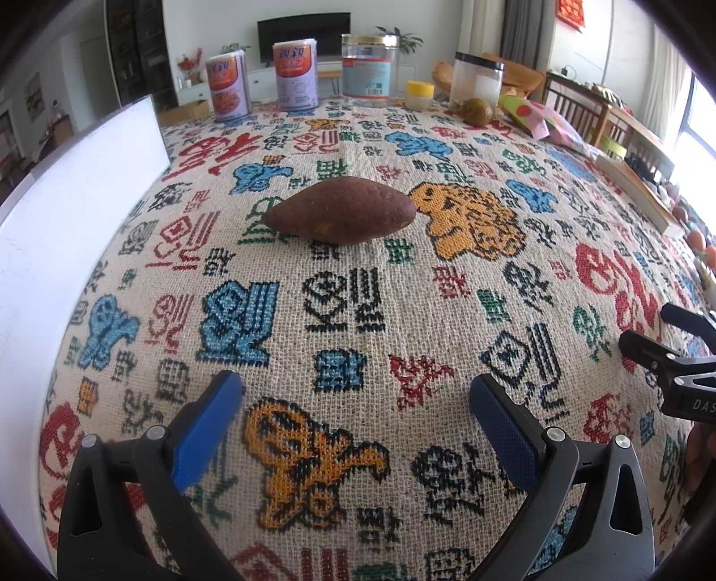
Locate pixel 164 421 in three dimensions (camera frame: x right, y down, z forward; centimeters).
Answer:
(-8.9, 5.9, 9.7)

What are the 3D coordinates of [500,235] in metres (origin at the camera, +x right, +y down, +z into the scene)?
(0.104, -0.043, 0.174)

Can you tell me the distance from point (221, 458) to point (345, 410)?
5.8 cm

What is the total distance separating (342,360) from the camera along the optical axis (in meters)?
0.120

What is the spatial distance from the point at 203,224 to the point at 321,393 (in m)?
0.153

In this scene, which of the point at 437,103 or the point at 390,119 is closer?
the point at 390,119

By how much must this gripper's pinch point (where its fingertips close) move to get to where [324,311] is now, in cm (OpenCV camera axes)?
(-1.5, -2.7, 0.5)

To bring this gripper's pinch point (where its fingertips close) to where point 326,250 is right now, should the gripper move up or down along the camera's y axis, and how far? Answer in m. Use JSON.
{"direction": "up", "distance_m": 0.062}

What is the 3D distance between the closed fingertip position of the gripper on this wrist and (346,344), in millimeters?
14

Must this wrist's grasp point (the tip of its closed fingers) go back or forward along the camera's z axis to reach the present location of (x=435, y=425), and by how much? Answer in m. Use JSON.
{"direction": "back", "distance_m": 0.029}

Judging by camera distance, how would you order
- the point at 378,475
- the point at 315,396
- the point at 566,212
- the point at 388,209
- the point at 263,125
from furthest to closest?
1. the point at 263,125
2. the point at 566,212
3. the point at 388,209
4. the point at 315,396
5. the point at 378,475

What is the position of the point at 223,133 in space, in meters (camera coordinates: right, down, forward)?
(-0.182, -0.226, 0.305)

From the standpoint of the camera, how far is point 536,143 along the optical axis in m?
0.325

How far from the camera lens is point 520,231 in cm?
17.6

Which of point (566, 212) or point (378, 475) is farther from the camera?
point (566, 212)

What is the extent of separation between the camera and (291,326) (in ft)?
0.426

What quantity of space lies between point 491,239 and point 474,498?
157 millimetres

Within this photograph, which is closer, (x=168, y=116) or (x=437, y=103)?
(x=437, y=103)

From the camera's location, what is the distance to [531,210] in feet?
0.656

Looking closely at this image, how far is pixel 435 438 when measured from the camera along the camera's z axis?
98mm

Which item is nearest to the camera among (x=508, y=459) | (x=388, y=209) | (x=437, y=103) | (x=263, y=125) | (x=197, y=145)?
(x=508, y=459)

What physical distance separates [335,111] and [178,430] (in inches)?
16.25

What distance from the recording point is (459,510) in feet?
0.258

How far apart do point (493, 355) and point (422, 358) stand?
36 millimetres

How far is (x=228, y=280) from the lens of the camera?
0.148 meters

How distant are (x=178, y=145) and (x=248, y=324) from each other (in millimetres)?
351

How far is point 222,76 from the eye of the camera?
28.3 centimetres
